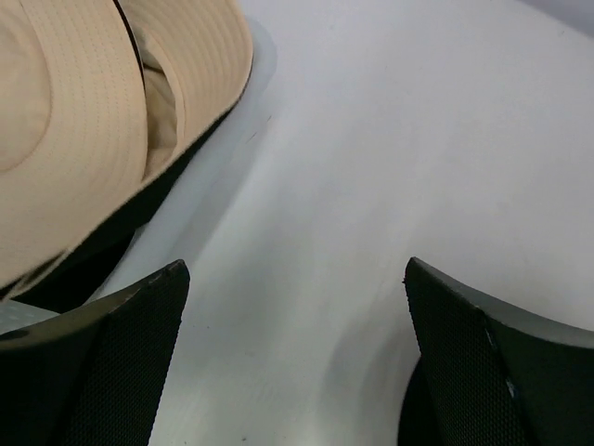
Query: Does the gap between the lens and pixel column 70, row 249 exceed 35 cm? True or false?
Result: false
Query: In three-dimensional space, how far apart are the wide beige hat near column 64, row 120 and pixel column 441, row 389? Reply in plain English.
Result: Straight-line distance, the wide beige hat near column 64, row 120 to pixel column 441, row 389: 27.0 cm.
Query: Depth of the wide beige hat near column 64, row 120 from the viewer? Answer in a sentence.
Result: The wide beige hat near column 64, row 120 is at a depth of 24.2 cm.
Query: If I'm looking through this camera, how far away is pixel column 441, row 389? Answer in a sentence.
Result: The picture puts pixel column 441, row 389 at a depth of 11.5 cm.
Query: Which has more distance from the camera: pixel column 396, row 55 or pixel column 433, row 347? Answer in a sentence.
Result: Of pixel column 433, row 347 and pixel column 396, row 55, the one sitting further away is pixel column 396, row 55.
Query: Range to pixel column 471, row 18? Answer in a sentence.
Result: Looking through the camera, pixel column 471, row 18 is about 50.8 cm away.
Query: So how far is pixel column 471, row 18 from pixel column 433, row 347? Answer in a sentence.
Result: The distance separating pixel column 471, row 18 and pixel column 433, row 347 is roughly 54.9 cm.
